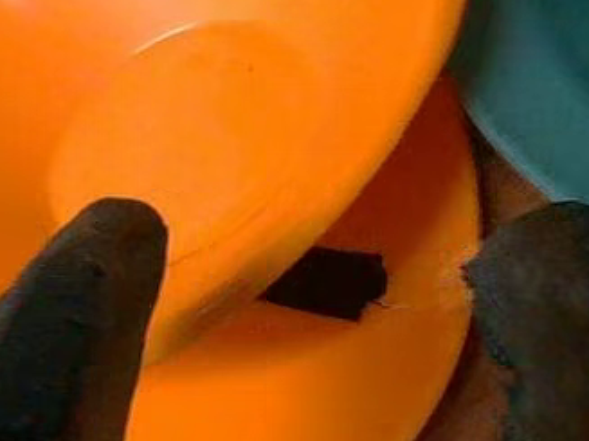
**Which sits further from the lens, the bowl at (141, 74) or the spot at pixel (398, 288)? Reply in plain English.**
Of the pair the spot at pixel (398, 288) and the bowl at (141, 74), the one farther out is the bowl at (141, 74).

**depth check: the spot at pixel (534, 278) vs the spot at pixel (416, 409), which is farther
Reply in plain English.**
From the camera's viewpoint, the farther of the spot at pixel (534, 278) and the spot at pixel (416, 409) is the spot at pixel (416, 409).

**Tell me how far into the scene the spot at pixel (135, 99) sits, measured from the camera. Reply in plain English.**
The distance from the camera to the spot at pixel (135, 99) is 23.4 centimetres.

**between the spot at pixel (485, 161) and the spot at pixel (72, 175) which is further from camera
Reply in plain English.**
Of the spot at pixel (485, 161) and the spot at pixel (72, 175), the one farther from the camera is the spot at pixel (72, 175).

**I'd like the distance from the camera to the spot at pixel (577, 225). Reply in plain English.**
Relative to the camera, the spot at pixel (577, 225) sits at a depth of 8.8 centimetres.

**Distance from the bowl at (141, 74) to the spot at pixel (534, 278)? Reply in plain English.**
The bowl at (141, 74) lies at a distance from the spot at pixel (534, 278) of about 18.1 centimetres.

